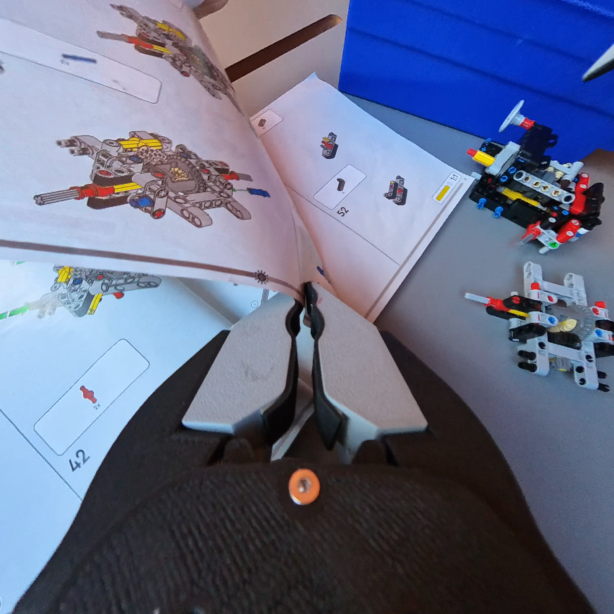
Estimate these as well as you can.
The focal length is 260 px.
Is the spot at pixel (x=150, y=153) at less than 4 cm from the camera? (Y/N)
N
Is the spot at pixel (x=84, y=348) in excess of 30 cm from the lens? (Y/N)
N
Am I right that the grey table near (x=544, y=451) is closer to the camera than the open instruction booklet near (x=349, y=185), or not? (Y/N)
Y
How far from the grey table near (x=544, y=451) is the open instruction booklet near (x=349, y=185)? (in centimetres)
23.4 cm
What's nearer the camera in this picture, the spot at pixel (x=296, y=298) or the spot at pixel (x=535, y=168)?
the spot at pixel (x=296, y=298)
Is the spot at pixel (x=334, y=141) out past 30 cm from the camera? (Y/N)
N
